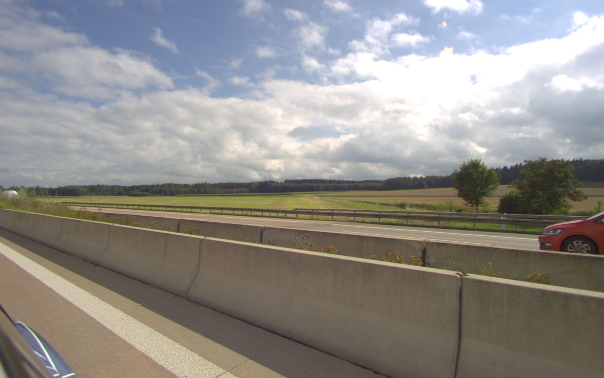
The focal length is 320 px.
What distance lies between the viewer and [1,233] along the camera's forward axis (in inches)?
498

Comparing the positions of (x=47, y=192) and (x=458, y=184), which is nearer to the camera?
(x=47, y=192)

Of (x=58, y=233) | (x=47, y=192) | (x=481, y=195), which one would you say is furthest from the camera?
(x=481, y=195)

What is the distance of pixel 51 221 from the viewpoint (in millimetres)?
9675

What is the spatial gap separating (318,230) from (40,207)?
13.3m

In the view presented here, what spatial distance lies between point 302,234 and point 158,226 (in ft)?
19.7

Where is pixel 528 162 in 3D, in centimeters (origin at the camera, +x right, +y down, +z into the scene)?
(2437, -273, 3484)

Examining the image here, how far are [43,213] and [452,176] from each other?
1776 inches

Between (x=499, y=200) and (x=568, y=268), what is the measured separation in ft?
181

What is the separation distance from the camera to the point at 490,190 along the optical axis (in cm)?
4192

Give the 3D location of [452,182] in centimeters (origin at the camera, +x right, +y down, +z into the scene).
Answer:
(2052, -83, 4402)

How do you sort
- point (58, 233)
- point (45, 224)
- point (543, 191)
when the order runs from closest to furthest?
point (58, 233)
point (45, 224)
point (543, 191)

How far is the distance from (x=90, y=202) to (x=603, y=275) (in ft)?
243

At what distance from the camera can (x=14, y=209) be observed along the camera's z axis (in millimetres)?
14665

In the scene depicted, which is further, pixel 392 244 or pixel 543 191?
pixel 543 191

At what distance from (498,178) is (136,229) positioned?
43.6 meters

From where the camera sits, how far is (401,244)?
35.9ft

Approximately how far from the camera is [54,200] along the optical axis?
15.0m

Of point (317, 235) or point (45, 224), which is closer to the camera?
point (45, 224)

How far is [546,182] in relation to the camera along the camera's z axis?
32.9 meters

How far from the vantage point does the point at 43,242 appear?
9.46 metres

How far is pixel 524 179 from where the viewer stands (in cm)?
3667

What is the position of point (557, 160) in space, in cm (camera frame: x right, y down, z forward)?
(2581, -283, 3281)
